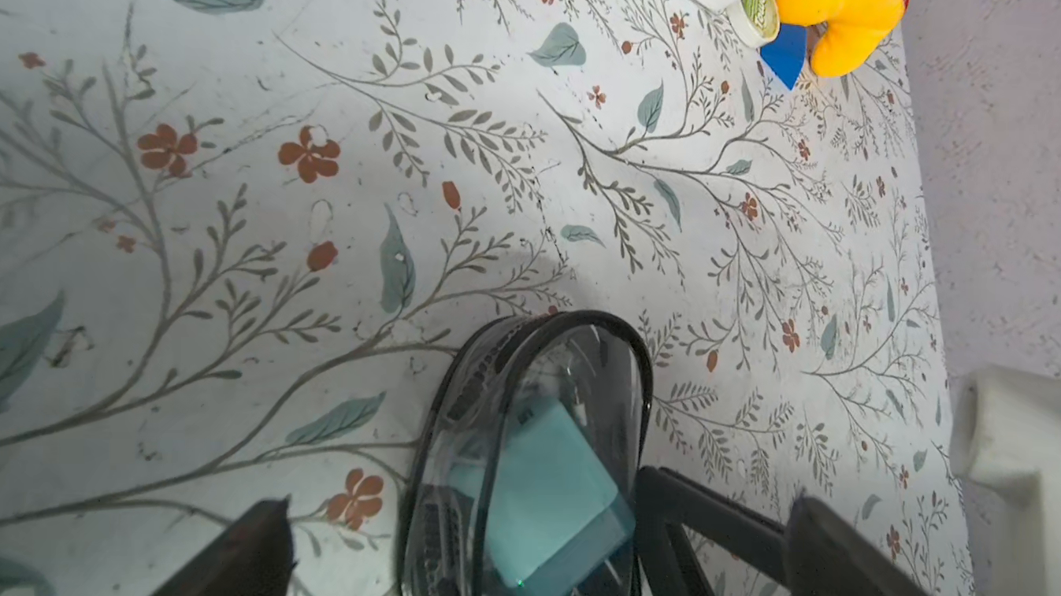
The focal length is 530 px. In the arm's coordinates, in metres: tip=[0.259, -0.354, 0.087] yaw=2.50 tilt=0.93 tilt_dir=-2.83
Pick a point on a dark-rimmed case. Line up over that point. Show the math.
Dark-rimmed case: at (528, 494)
Going straight down, the gripper lands at: (389, 465)
Gap right in the image: about 0.026 m
Gap up in the image: about -0.005 m
Image right, in the arm's axes = (cos(yaw), sin(yaw)) = (cos(2.50), sin(2.50)) = (-0.801, 0.598)
Image up, in the arm's axes = (-sin(yaw), cos(yaw)) = (-0.598, -0.801)
Move = gap right * image right + gap up * image up = 0.026 * (-0.801, 0.598) + (-0.005) * (-0.598, -0.801) = (-0.018, 0.020) m
New position = tip + move = (0.259, -0.354) + (-0.018, 0.020) = (0.241, -0.334) m
Distance to move = sqrt((-0.018)^2 + 0.020^2) = 0.027 m
Lined up before the move (within 0.02 m)? 0.027 >= 0.02, so no
